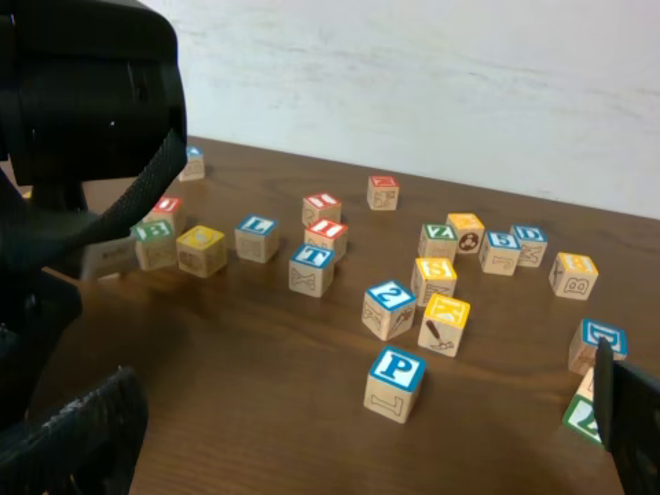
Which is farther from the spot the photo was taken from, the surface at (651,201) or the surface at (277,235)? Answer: surface at (651,201)
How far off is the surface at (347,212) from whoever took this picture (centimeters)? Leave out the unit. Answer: 50.6
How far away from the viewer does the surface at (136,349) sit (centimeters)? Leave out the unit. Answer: 32.3
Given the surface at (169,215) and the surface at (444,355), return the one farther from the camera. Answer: surface at (169,215)
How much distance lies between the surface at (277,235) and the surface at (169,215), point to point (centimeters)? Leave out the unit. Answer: 10.0
